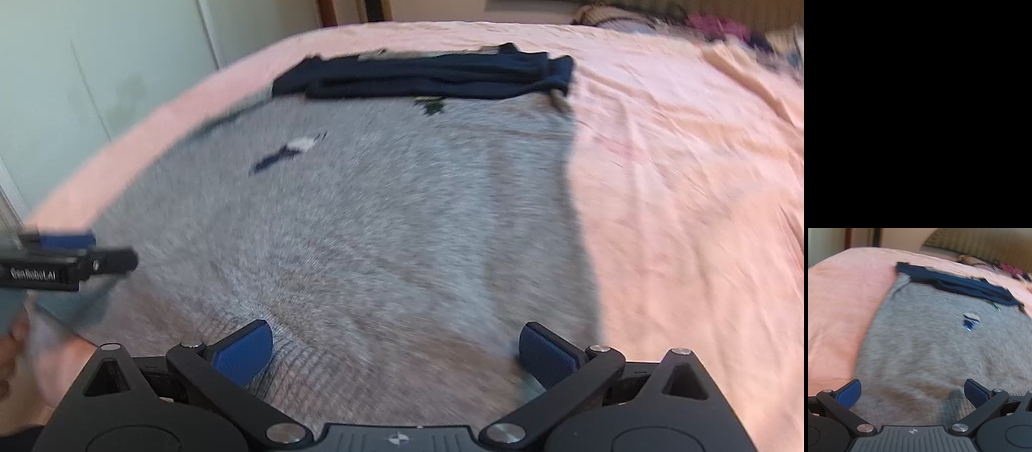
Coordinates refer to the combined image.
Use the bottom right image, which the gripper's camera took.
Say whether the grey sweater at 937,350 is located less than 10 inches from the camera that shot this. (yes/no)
Yes
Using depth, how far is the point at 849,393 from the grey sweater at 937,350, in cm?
Approx. 13.5 centimetres
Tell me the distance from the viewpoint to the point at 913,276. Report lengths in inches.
Approx. 15.6 inches
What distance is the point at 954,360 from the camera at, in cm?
Approx. 20.5 centimetres
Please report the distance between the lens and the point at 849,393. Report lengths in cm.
Approx. 10.7 centimetres
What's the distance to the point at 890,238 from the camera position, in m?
Approx. 1.293 metres
